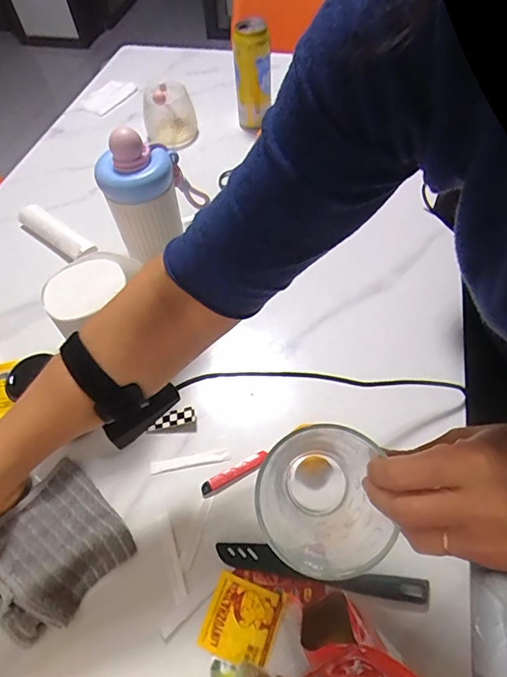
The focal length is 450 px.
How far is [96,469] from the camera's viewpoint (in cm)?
49.2

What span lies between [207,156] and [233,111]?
128 millimetres

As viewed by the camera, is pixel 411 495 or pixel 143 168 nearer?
pixel 411 495

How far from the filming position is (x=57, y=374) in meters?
0.329

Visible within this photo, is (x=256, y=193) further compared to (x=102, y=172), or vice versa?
(x=102, y=172)

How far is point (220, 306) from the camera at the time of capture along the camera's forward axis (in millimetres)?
316

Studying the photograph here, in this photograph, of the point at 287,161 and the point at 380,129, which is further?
the point at 287,161

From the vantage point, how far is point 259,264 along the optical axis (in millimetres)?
277

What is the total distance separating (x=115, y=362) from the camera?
0.321m

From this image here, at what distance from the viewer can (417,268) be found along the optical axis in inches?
25.38

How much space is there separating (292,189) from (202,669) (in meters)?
0.410

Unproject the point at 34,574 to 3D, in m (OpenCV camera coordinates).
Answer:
(-0.208, 0.224, 0.424)

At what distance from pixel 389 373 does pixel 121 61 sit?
0.980m

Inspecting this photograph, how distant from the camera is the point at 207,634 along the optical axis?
401mm

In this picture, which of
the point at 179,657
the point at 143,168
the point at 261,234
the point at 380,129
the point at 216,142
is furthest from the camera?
the point at 216,142

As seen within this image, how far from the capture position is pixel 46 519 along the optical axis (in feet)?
1.513

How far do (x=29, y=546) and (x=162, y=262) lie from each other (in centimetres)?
32.9

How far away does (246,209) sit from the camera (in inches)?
9.92

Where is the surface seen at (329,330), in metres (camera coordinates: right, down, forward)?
(0.101, -0.010, 0.596)

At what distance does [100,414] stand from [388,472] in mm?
213

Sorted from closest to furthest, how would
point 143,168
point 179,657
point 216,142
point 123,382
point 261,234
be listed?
point 261,234, point 123,382, point 179,657, point 143,168, point 216,142

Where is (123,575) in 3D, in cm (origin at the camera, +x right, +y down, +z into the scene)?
(-12.5, 22.8, 43.1)

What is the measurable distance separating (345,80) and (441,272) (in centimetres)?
51.9
